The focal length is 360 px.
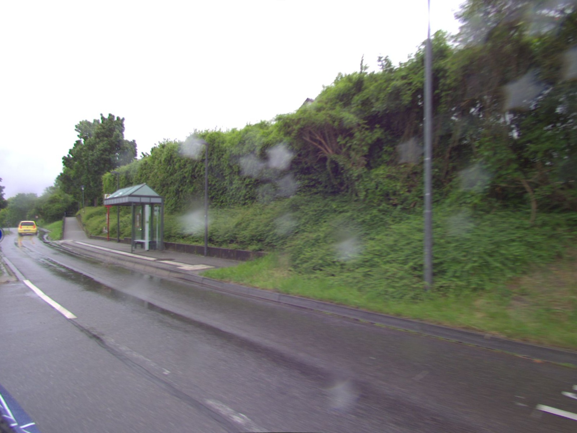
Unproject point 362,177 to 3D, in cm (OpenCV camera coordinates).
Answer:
(206, -105, 1007)

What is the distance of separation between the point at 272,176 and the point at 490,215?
31.2 ft

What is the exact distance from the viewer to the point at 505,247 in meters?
6.51

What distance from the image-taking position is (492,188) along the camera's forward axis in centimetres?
795

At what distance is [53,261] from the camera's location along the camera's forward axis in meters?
14.3

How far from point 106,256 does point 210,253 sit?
5145mm

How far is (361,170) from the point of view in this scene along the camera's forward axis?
391 inches

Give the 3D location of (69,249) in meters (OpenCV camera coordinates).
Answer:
(-13.26, 1.94, 21.54)

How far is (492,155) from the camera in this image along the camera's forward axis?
8.03m

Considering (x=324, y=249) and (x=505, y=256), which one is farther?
(x=324, y=249)

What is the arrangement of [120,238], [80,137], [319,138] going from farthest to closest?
1. [80,137]
2. [120,238]
3. [319,138]

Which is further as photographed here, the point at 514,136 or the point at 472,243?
the point at 514,136

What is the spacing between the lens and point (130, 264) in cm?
1328

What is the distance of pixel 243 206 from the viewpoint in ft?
52.6

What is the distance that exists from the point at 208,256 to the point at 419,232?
898 cm

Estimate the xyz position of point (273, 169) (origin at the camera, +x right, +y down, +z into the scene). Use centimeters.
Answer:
(-63, -187, 1468)

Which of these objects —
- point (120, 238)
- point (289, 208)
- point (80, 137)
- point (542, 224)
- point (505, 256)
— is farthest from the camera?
point (80, 137)

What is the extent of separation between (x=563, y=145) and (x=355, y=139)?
5.21 metres

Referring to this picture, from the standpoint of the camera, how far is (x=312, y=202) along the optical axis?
11584 mm

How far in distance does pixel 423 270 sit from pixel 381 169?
13.4 ft

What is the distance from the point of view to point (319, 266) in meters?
8.47

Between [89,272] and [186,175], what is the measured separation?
8.97 m

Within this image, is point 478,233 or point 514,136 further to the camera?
point 514,136
